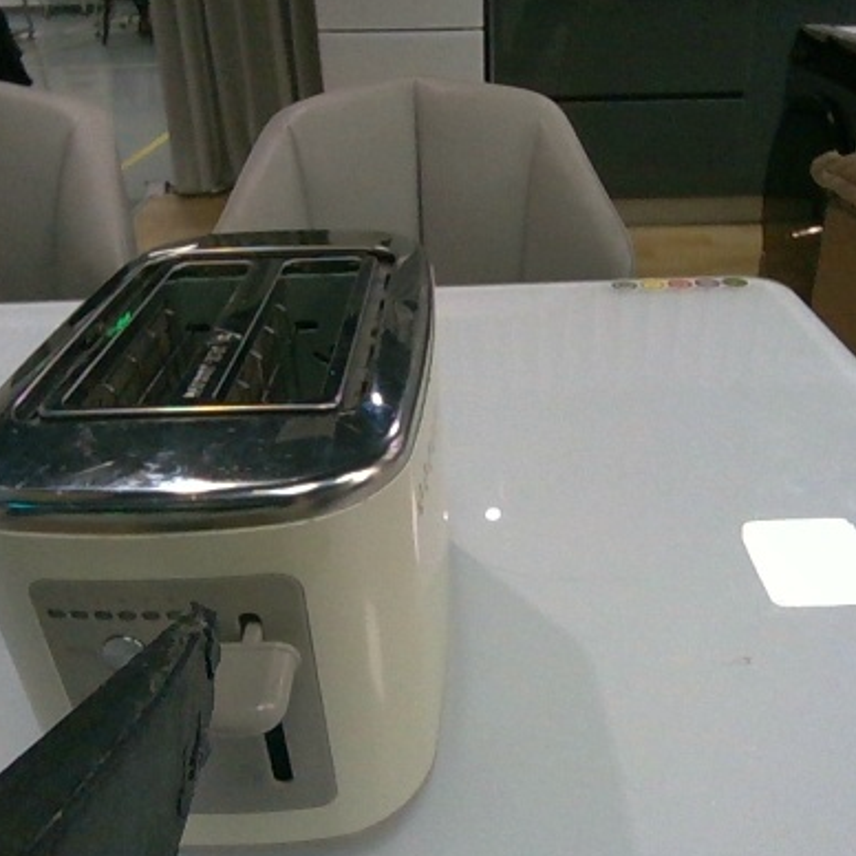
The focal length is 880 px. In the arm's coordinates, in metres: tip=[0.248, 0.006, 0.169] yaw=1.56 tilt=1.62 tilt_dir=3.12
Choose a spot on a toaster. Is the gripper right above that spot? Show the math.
Toaster: at (206, 546)
Where the gripper would land: below the image
Offset right in the image ≈ -0.085 m
Offset up in the image ≈ 0.126 m
Image right, in the arm's axes = (cos(yaw), sin(yaw)) = (cos(1.56), sin(1.56)) = (0.011, 1.000)
Image up, in the arm's axes = (-sin(yaw), cos(yaw)) = (-1.000, 0.011)
Move = offset right * image right + offset up * image up = -0.085 * (0.011, 1.000) + 0.126 * (-1.000, 0.011) = (-0.127, -0.084) m
Goal = tip + move = (0.248, 0.006) + (-0.127, -0.084) = (0.121, -0.078) m
Distance to move = sqrt((-0.127)^2 + (-0.084)^2) = 0.152 m
Lined up (within 0.02 m)? 0.152 >= 0.02, so no
